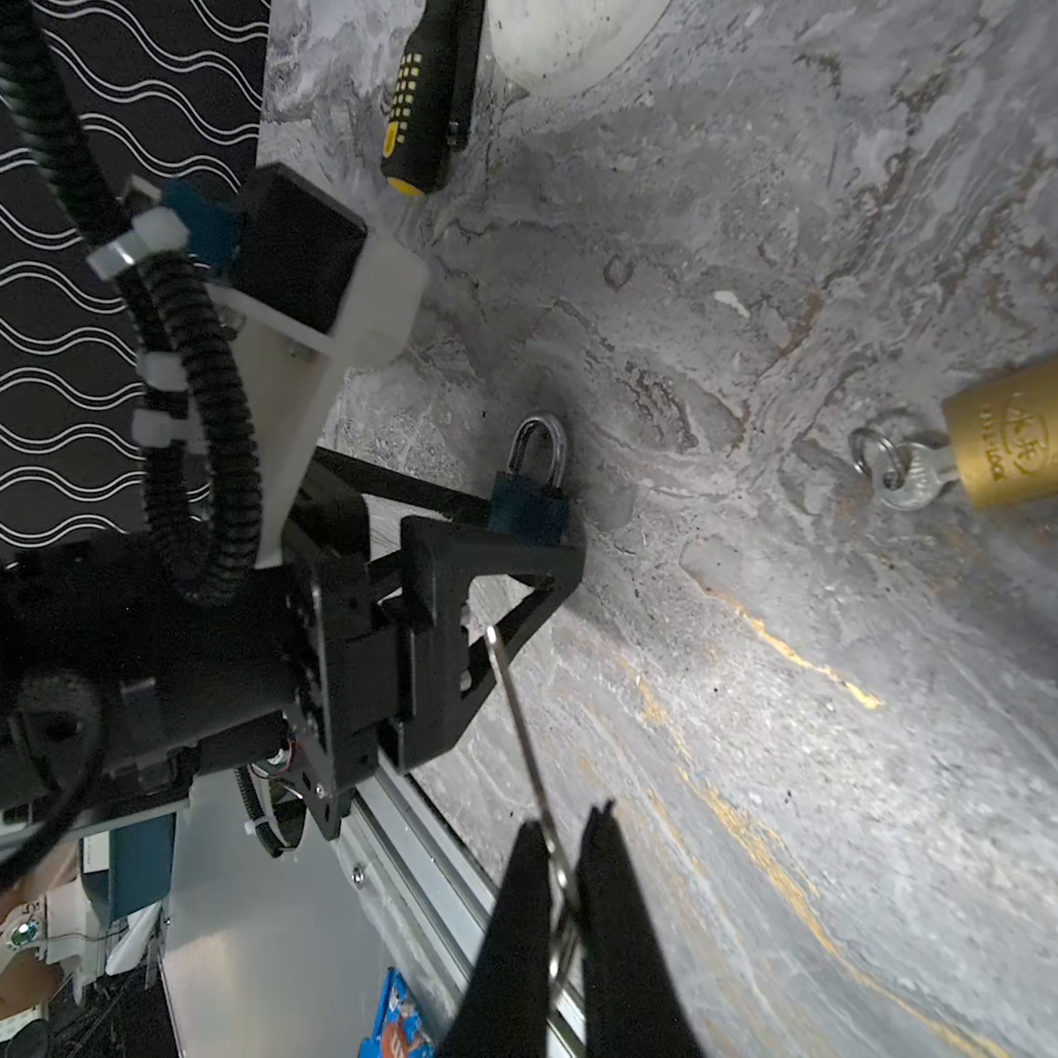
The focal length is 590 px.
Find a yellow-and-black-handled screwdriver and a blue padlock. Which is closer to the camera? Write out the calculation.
Yellow-and-black-handled screwdriver: pixel (429, 122), depth ≈ 28.0 cm
Blue padlock: pixel (529, 509), depth ≈ 22.8 cm
Depths: 22.8 < 28.0
Closer to the camera: blue padlock
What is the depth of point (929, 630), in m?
0.142
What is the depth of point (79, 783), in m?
0.129
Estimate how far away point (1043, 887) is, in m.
0.125
